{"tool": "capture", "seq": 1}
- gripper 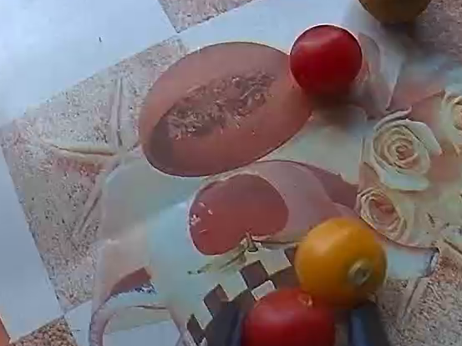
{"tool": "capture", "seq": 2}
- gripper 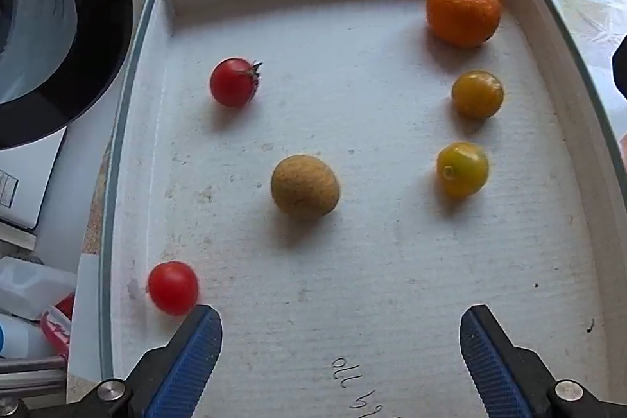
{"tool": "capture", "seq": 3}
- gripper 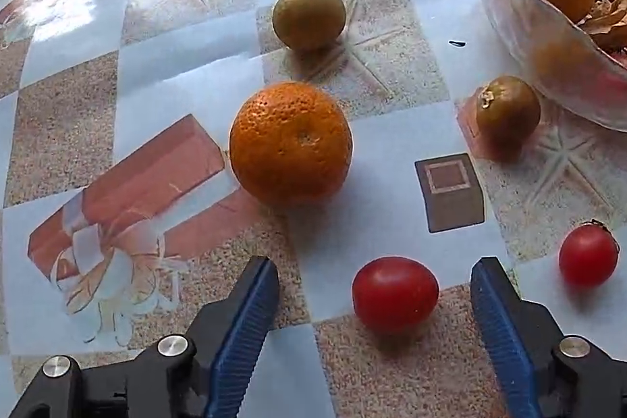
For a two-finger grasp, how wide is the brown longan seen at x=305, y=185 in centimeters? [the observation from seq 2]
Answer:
2.5 centimeters or so.
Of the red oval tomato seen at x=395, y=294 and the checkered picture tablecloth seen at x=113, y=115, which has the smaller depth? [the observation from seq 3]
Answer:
The red oval tomato, by the look of it.
